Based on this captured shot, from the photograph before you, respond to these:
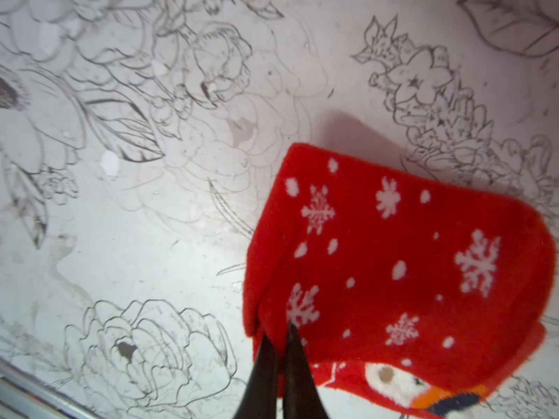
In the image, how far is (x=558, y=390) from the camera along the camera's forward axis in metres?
0.115

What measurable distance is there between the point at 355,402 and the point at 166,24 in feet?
0.662

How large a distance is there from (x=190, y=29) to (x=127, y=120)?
0.049 m

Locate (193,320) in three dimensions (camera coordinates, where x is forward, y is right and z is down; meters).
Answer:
(0.139, -0.051, 0.060)

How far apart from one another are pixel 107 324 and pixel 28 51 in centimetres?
14.5

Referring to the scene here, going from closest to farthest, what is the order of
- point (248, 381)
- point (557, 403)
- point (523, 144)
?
point (248, 381) < point (523, 144) < point (557, 403)

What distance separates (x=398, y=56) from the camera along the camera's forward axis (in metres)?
0.088

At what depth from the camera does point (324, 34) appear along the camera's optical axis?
0.090 meters

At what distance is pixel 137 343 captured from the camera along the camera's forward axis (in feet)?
0.499

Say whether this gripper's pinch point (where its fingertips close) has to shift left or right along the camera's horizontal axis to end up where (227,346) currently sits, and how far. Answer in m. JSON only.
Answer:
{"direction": "left", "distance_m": 0.031}

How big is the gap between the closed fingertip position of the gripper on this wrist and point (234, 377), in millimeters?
75

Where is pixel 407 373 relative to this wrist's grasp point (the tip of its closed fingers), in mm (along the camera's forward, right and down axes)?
(10, 57, 19)

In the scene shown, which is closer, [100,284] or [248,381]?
[248,381]

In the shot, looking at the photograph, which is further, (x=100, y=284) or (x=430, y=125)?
(x=100, y=284)

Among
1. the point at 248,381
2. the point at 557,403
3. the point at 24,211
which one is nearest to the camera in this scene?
the point at 248,381

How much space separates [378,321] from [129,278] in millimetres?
135

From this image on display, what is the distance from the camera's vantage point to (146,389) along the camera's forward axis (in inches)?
6.42

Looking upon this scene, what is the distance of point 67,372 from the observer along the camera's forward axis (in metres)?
0.171

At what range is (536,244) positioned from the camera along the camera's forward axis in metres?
0.089

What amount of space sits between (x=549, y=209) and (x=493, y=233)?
27mm

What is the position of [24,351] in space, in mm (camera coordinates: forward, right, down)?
(172, -185, 96)

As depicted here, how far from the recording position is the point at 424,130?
0.093m

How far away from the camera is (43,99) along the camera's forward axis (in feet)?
0.378

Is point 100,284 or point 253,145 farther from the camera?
point 100,284

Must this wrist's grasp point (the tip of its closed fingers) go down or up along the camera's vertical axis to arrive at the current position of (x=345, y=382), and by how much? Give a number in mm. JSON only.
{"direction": "down", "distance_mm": 29}

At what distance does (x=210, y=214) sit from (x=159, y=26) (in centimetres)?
7.9

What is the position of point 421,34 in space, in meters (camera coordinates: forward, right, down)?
(0.085, 0.052, -0.060)
